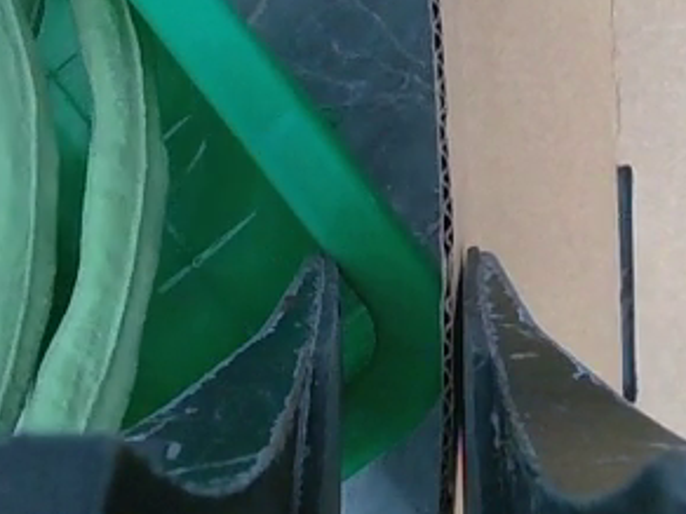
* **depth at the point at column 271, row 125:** 17.1 cm.
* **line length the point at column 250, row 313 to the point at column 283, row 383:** 14.0 cm.
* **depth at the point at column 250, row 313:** 23.3 cm.
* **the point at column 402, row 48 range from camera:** 22.8 cm.
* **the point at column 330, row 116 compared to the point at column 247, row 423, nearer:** The point at column 247, row 423.
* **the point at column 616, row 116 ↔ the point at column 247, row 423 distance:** 16.5 cm.
